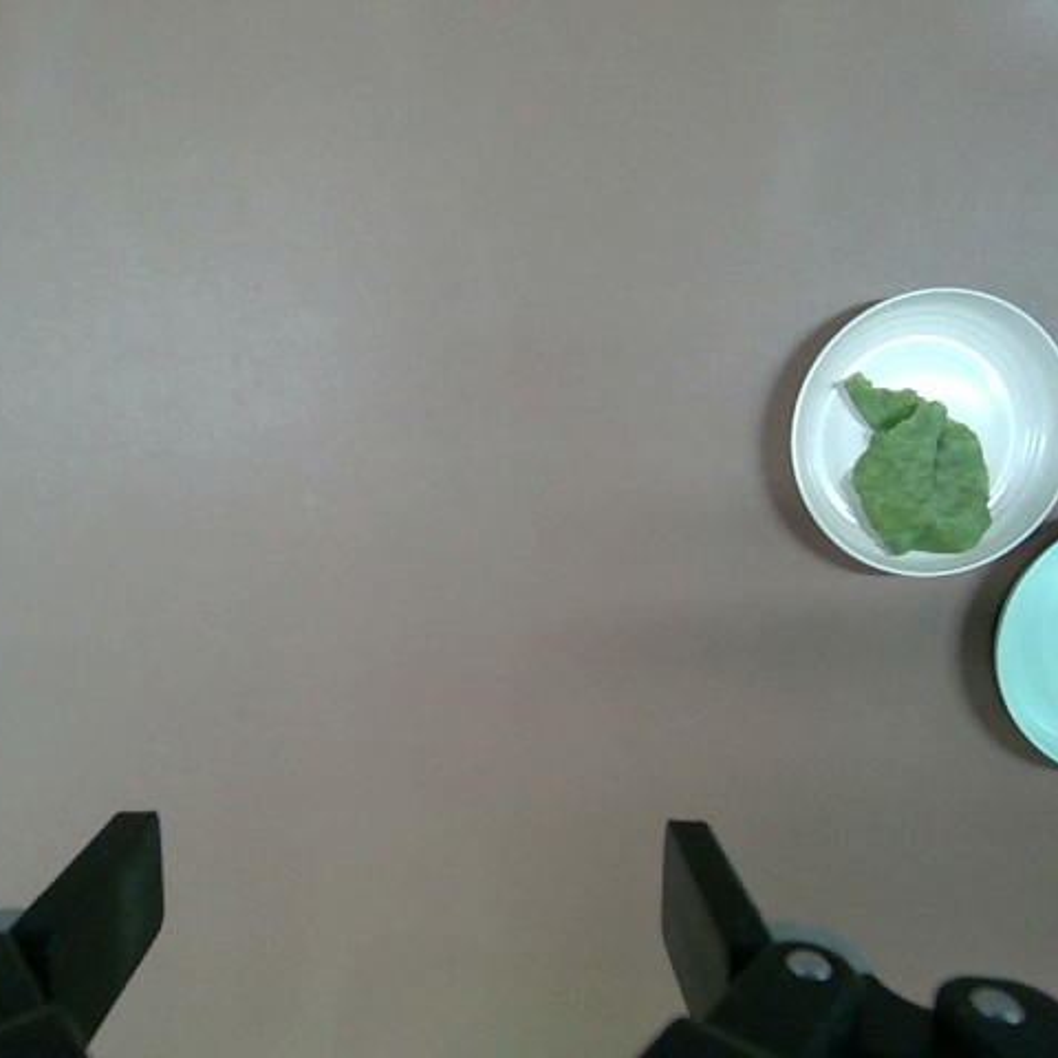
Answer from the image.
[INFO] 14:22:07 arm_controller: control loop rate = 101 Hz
I'm about to grab the lettuce seen at x=922, y=468. How wide is it (inches)?
Answer: 3.6 inches
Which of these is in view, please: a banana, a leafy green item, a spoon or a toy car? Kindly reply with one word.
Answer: Leafy
What's the camera depth reading for the lettuce seen at x=922, y=468 (inches)?
Answer: 23.1 inches
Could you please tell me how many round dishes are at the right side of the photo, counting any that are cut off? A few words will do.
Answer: Two round dishes
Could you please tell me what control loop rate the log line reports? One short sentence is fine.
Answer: The control loop rate is 101 Hz.
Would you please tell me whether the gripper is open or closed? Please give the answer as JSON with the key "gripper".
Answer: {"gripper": "open"}
